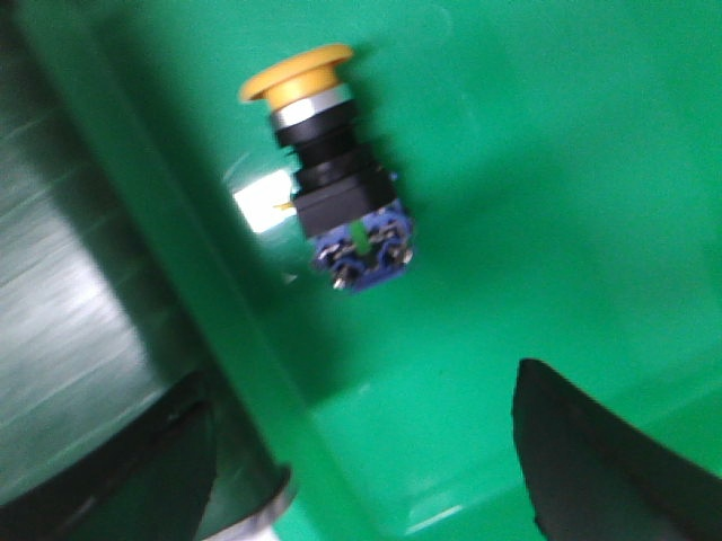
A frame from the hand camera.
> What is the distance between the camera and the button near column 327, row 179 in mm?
That's 183 millimetres.
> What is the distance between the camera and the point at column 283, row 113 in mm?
That's 178 millimetres.
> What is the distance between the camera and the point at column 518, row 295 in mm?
That's 225 millimetres.
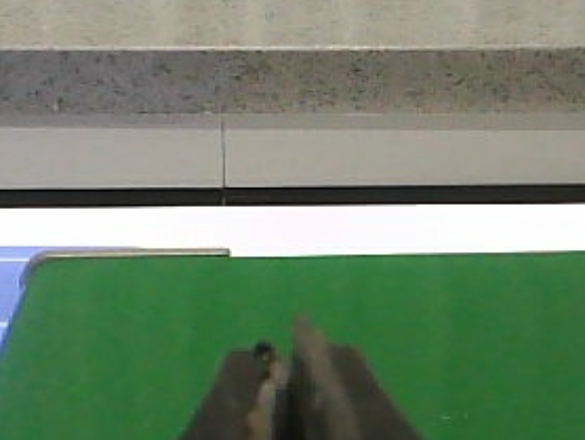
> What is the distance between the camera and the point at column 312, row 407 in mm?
That's 97 millimetres.
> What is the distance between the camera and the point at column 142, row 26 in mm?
That's 575 millimetres.
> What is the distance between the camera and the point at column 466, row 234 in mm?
That's 559 millimetres.
